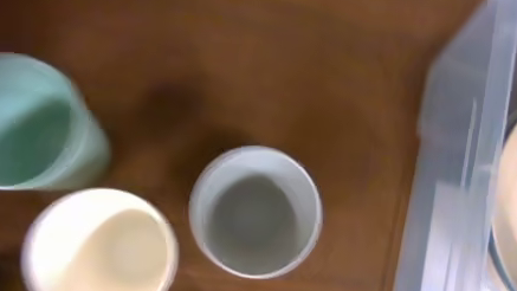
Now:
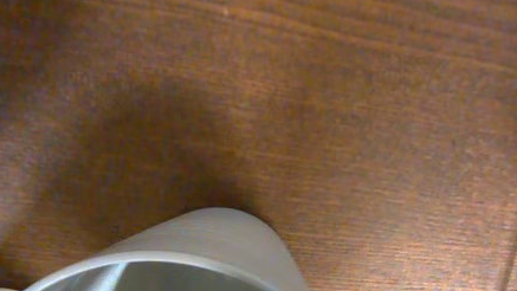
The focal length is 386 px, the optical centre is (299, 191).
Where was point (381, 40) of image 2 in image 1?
[335, 121]
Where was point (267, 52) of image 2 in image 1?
[286, 122]
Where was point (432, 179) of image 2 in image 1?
[358, 183]
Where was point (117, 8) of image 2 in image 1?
[223, 99]
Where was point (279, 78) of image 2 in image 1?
[290, 133]
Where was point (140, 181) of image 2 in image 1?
hidden
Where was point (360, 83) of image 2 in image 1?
[325, 138]
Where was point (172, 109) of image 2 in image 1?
[241, 142]
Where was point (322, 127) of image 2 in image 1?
[308, 155]
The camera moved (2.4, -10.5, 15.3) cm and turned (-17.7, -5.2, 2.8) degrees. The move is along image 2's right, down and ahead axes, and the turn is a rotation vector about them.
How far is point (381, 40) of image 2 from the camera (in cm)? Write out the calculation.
In image 1: (335, 121)
Lens distortion: small
Without the rotation = (335, 121) rotated by (17.7, 5.2, -2.8) degrees = (370, -19)
Parallax in y = -19 - 40 = -59 px
Pixels from centre = -19 - 191 = -210 px
Depth = (focal length * move down - pixels from centre * move ahead) / parallax = (386 * (-10.5) - (-210) * 15.3) / (-59) = (-4053 - (-3213)) / (-59) = -840 / (-59) = 14.2 cm
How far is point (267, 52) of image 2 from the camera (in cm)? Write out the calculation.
In image 1: (286, 122)
Lens distortion: small
Without the rotation = (286, 122) rotated by (17.7, 5.2, -2.8) degrees = (315, -13)
Parallax in y = -13 - 52 = -65 px
Pixels from centre = -13 - 191 = -204 px
Depth = (focal length * move down - pixels from centre * move ahead) / parallax = (386 * (-10.5) - (-204) * 15.3) / (-65) = (-4053 - (-3121.2)) / (-65) = -931.8 / (-65) = 14.3 cm
